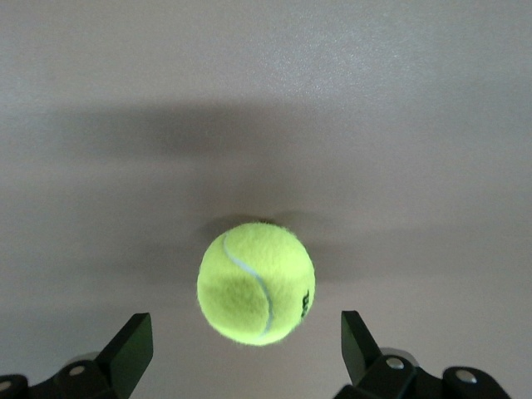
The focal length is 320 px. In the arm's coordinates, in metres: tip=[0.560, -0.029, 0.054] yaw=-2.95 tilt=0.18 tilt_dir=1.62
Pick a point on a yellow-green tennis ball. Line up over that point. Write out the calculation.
Yellow-green tennis ball: at (255, 278)
Going straight down, the gripper lands at: (246, 317)
Gap right in the image ≈ 0.005 m
Gap up in the image ≈ 0.020 m
Image right, in the arm's axes = (cos(yaw), sin(yaw)) = (cos(-2.95), sin(-2.95)) = (-0.982, -0.190)
Image up, in the arm's axes = (-sin(yaw), cos(yaw)) = (0.190, -0.982)
Move = gap right * image right + gap up * image up = 0.005 * (-0.982, -0.190) + 0.020 * (0.190, -0.982) = (-0.001, -0.021) m
New position = tip + move = (0.560, -0.029) + (-0.001, -0.021) = (0.559, -0.050) m
Distance to move = sqrt((-0.001)^2 + (-0.021)^2) = 0.021 m
Lined up before moving (within 0.02 m)? 0.021 >= 0.02, so no
